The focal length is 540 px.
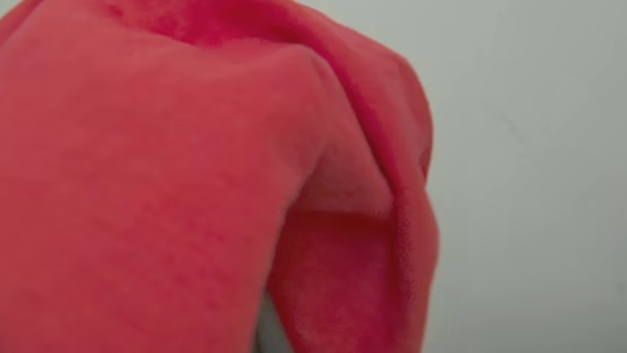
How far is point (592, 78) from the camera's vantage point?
1.738ft

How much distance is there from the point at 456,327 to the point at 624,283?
0.176 meters

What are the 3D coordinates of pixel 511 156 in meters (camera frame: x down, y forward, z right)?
(-0.021, 0.576, 0.189)

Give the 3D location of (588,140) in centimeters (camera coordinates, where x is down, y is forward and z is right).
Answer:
(-3.6, 55.9, 25.1)

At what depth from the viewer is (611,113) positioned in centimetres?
54.4

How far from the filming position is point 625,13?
0.497 m

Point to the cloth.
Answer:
[145, 201]

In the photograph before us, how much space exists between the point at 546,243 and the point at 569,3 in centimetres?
24.9

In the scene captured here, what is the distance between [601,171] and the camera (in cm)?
57.4

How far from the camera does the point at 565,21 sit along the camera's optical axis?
508 mm

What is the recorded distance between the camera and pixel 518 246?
0.626 metres

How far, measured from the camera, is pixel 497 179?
58.9cm

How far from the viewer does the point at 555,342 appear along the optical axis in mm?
679
